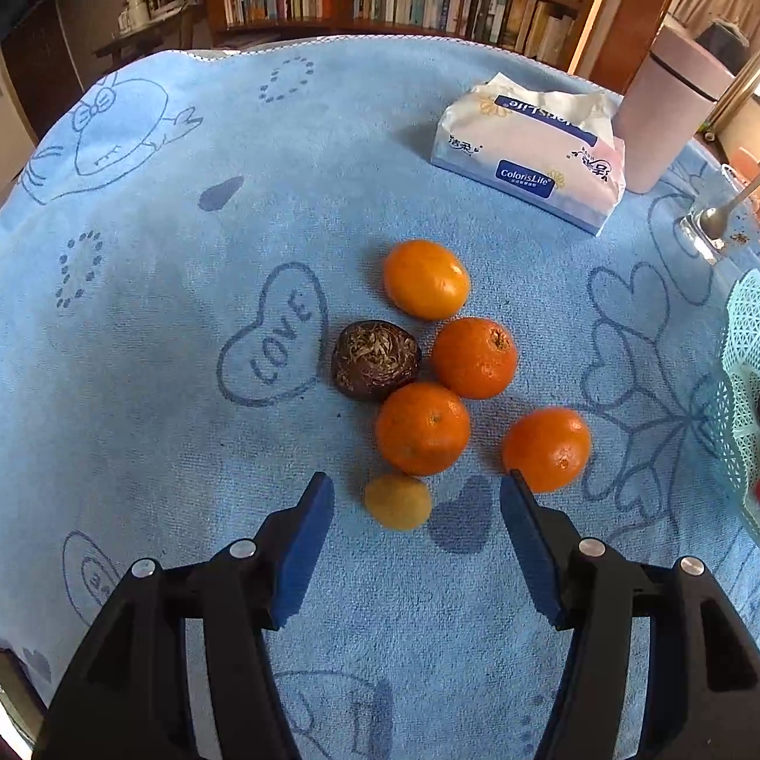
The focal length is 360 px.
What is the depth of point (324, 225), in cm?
19.3
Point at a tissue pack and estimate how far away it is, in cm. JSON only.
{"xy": [528, 158], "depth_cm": 18.3}
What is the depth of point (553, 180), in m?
0.188
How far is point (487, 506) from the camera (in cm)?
16.1
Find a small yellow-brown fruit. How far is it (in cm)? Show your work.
Position in the image: (397, 501)
Edges: (363, 502), (432, 502)
Apparent size = 432 - 363 = 69 px
Actual size ~ 2.9 cm
Depth = focal length * actual size / apparent size = 360 * 2.9 / 69 = 15.1 cm
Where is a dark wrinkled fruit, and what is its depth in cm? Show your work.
Position in the image: (374, 360)
Edges: (333, 350), (416, 372)
Apparent size = sqrt((416 - 333)**2 + (372 - 350)**2) = 86 px
Actual size ~ 3.8 cm
Depth = focal length * actual size / apparent size = 360 * 3.8 / 86 = 15.9 cm
